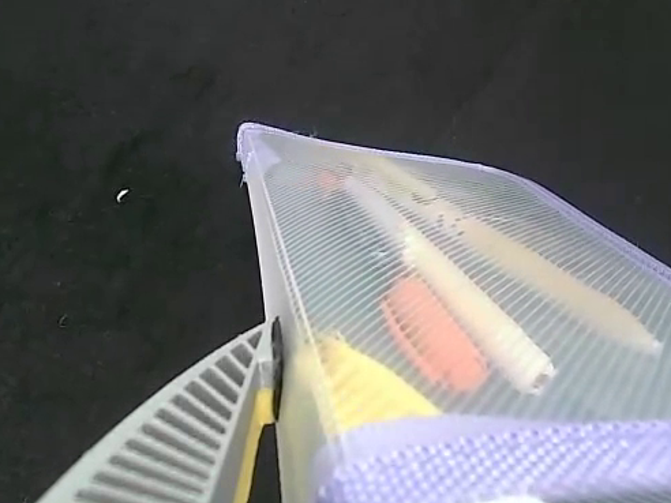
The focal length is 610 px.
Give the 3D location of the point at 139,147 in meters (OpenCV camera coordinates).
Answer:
(-0.095, -0.051, 0.306)

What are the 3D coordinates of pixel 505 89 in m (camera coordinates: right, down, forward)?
(0.090, -0.086, 0.323)

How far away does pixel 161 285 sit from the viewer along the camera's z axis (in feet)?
0.971

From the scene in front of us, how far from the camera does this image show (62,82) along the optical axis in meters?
0.309

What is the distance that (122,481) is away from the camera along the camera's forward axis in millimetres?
89

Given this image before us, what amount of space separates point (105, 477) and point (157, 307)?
0.695 ft

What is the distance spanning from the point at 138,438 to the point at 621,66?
0.325 meters

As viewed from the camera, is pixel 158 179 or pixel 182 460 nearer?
pixel 182 460

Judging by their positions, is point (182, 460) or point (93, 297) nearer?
point (182, 460)

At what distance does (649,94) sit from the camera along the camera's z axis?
328 mm

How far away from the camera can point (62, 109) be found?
307 mm

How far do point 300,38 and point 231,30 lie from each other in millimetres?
35

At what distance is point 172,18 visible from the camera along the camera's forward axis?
1.038 ft

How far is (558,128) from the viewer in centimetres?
32.1

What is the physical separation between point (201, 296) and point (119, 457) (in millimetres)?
206

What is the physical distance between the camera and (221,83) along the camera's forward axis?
31.3cm
